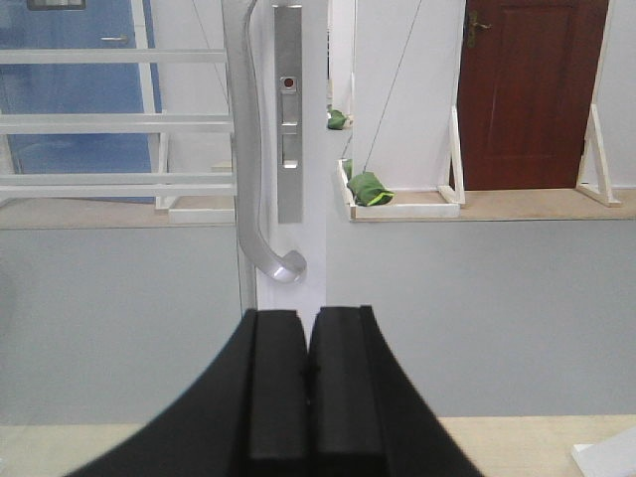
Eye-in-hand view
how far apart the surface at (243, 232) and the surface at (532, 202)
No need to be exact. Reply in plain English. A string stretched from the surface at (243, 232) to the surface at (532, 202) would measure 2840 millimetres.
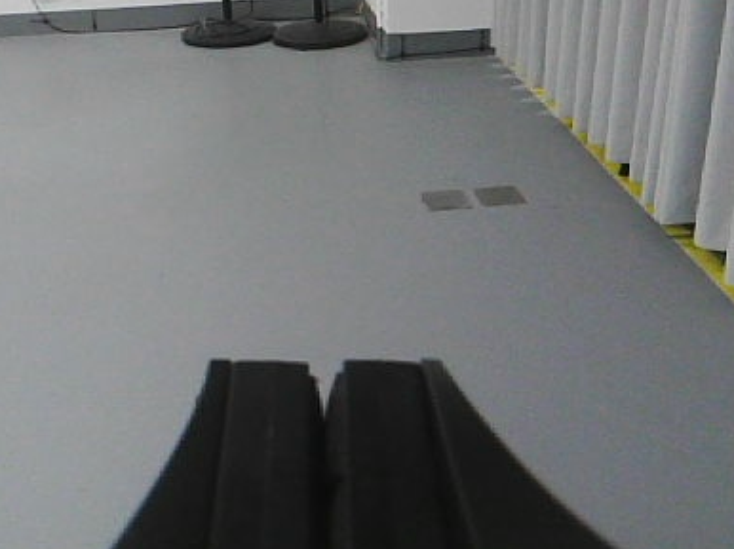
how far apart the surface at (542, 382) and the surface at (103, 458)
No need to be exact. Reply in plain English. A string stretched from the surface at (542, 382) to the surface at (103, 458) would measure 757 millimetres.
